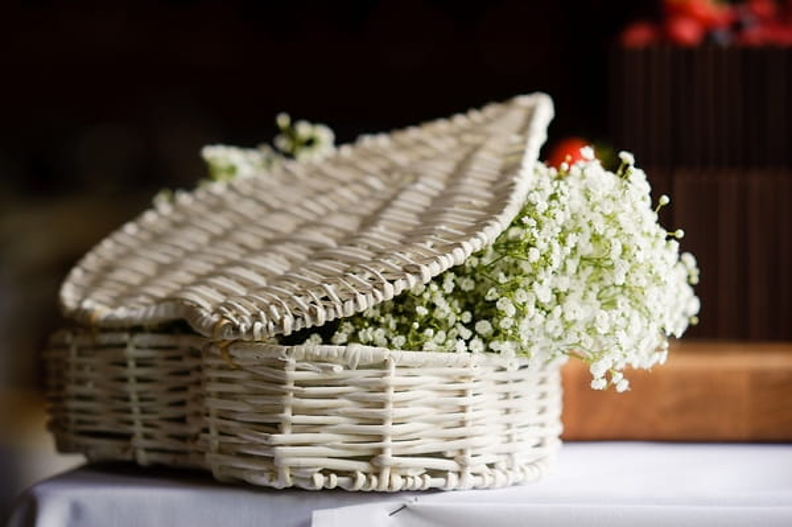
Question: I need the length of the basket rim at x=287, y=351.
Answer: 24.7 cm

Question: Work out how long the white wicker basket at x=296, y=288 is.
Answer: 26.4 cm

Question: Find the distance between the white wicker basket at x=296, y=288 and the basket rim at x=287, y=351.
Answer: 3.5 cm

